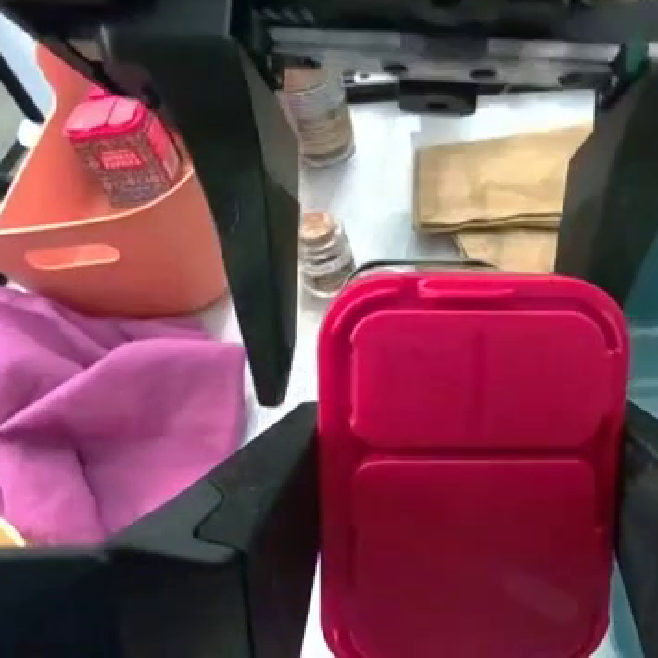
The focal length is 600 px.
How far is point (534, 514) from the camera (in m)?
0.086
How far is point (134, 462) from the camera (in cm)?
37.9
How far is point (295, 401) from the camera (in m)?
0.403
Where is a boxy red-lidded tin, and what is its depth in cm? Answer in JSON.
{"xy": [471, 362], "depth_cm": 8.3}
